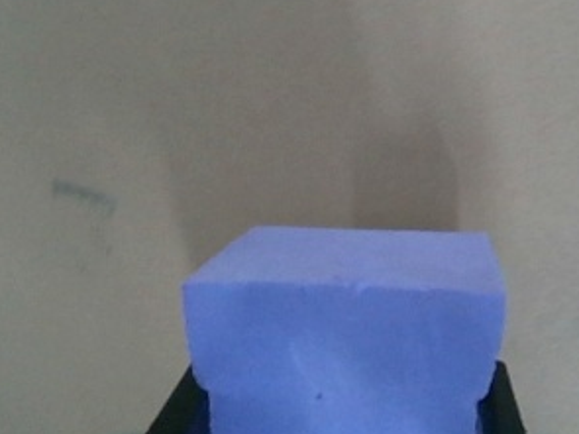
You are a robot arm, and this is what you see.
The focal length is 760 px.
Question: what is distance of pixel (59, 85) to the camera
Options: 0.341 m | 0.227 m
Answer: 0.227 m

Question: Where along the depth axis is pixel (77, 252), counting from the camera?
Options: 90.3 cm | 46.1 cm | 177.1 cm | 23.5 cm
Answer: 23.5 cm

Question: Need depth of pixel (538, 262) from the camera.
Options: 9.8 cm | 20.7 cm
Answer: 20.7 cm

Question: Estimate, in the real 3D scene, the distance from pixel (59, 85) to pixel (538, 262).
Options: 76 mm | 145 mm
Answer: 145 mm

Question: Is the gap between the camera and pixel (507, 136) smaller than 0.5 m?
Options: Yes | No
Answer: Yes

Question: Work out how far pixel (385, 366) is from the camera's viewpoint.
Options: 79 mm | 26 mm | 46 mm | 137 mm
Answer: 137 mm

